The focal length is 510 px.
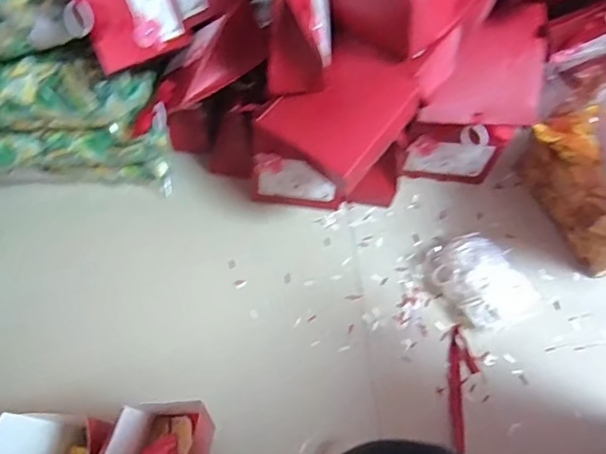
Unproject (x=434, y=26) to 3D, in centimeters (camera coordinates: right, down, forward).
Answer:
(15.4, -24.2, 67.5)

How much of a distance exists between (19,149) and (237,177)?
0.35 metres

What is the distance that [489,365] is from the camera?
75.6cm

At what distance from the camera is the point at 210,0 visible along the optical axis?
0.74 m

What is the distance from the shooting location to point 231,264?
31.71 inches

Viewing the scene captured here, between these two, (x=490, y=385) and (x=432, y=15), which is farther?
(x=490, y=385)

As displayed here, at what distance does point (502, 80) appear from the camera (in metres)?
0.75

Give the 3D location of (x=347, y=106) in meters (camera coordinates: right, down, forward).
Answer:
(0.052, -0.156, 0.704)

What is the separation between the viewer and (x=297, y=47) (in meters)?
0.63

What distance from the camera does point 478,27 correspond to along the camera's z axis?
741 millimetres

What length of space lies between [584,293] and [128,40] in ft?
2.47

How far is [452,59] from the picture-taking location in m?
0.73

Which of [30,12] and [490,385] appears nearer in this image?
[30,12]

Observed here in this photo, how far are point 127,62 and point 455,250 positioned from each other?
21.11 inches

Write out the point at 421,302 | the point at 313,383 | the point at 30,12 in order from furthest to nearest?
the point at 421,302, the point at 313,383, the point at 30,12

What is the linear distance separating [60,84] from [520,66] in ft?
2.04

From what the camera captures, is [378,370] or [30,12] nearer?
[30,12]

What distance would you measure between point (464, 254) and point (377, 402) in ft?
0.84

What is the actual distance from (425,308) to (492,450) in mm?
212

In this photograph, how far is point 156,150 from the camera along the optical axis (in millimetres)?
817

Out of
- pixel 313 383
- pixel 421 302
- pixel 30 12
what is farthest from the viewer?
pixel 421 302

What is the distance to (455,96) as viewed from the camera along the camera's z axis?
29.64 inches

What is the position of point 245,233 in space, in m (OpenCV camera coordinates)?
(-0.101, 0.014, 0.833)
